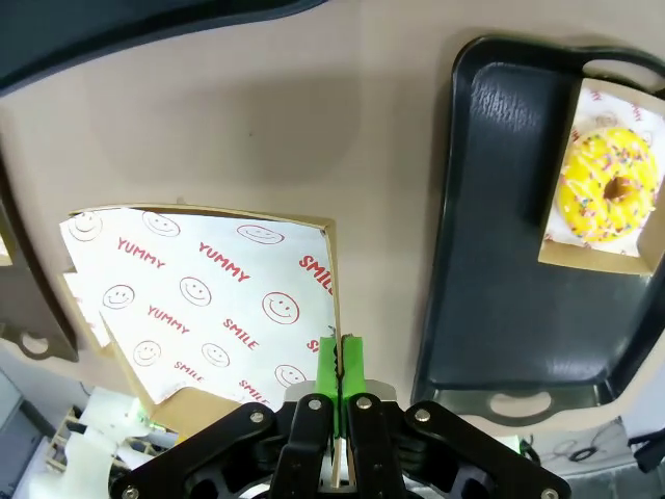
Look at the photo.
- How far does the camera sit from the surface at (390,197)?
a. 294 mm b. 630 mm
- a.
- How far does the camera sit from the surface at (467,235)?
a. 508 mm b. 297 mm c. 173 mm
- b.
- How far does the camera sit from the surface at (266,207)?
a. 313 mm b. 164 mm
- a.
- How far does the camera sit from the surface at (655,185)?
a. 99 mm b. 206 mm
- b.
- How far does the camera sit from the surface at (425,414)?
a. 29 mm b. 53 mm c. 96 mm
- c.
- How far does the camera sit from the surface at (233,262)?
a. 466 mm b. 257 mm c. 78 mm d. 142 mm
- d.
- Is the surface at (45,393) at less than 1000 mm from the camera?
a. Yes b. No
- b.
- Please compute the straight-line distance between the surface at (45,393) and the surface at (425,414).
a. 2350 mm b. 7357 mm c. 13015 mm d. 4158 mm
- d.
